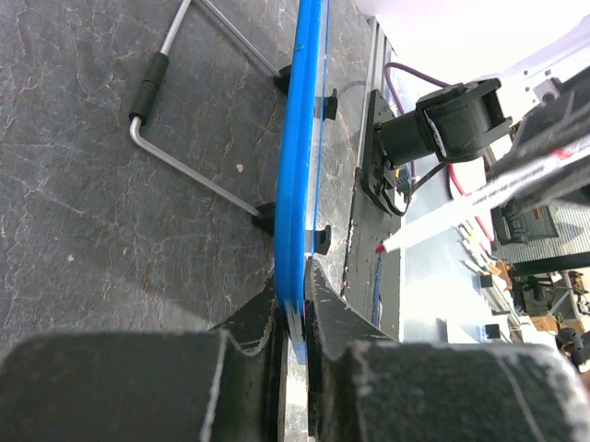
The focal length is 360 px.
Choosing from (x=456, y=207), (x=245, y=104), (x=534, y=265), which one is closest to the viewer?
(x=456, y=207)

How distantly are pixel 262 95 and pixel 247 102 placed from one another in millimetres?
26

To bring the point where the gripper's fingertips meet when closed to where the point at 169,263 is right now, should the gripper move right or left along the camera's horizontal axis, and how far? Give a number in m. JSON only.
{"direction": "left", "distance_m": 0.073}

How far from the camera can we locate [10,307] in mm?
145

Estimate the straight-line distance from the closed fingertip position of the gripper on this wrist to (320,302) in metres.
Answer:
0.04

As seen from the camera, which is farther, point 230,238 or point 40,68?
point 230,238

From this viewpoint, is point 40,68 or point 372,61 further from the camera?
point 372,61

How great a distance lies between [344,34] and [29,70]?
44.6 cm

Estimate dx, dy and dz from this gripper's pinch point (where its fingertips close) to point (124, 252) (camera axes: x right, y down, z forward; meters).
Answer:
(-0.090, -0.003, 0.039)

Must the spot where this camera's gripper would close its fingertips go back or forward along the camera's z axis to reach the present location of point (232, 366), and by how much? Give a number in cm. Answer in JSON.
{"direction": "back", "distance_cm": 10.7}

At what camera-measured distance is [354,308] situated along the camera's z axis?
356 millimetres

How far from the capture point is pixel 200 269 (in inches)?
8.80

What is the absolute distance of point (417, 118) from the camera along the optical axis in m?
0.45

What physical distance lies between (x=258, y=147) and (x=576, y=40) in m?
0.38

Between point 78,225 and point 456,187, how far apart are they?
2.568ft

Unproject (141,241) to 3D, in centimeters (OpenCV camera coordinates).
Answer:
(-8.7, 1.1, 19.7)

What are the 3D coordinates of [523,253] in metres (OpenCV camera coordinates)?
(2.582, 0.371, 4.162)

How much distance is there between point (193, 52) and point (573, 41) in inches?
16.14

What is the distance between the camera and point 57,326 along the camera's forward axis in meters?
0.16

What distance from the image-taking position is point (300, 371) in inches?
10.75

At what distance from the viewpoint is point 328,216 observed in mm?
361

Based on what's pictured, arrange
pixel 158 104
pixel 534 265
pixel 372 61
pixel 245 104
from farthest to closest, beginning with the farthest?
pixel 534 265
pixel 372 61
pixel 245 104
pixel 158 104

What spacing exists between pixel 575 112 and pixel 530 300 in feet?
16.05

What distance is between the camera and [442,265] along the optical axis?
61.7 centimetres

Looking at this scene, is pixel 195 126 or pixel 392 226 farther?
pixel 392 226

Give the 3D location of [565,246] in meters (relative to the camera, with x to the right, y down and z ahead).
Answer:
(2.956, 0.274, 3.992)

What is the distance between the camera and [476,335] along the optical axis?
0.67 metres
